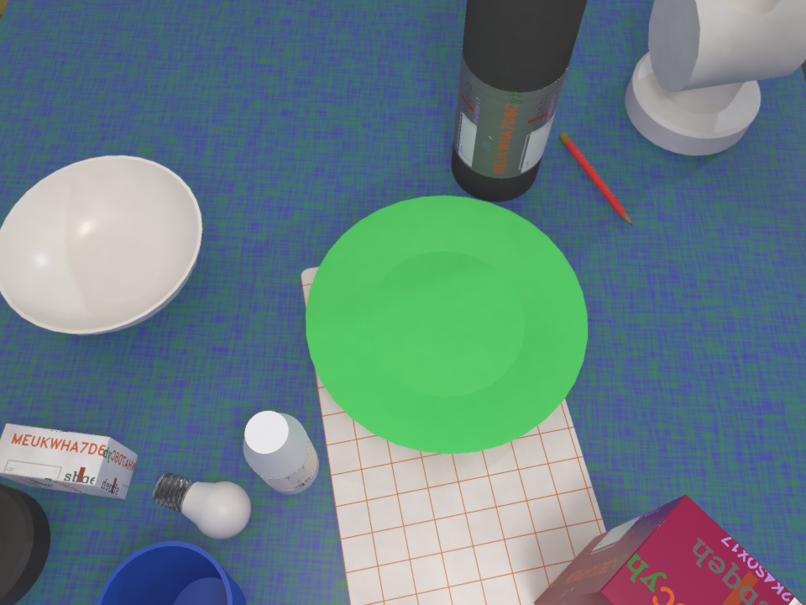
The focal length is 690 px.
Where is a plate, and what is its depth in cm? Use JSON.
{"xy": [447, 324], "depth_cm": 62.0}
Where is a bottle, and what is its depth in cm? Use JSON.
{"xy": [280, 452], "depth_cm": 47.6}
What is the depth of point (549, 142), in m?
0.713
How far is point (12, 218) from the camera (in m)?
0.611
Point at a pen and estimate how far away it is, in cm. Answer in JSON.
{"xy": [594, 177], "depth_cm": 68.5}
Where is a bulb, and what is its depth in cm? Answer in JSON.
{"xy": [206, 504], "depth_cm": 51.9}
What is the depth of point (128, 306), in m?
0.630
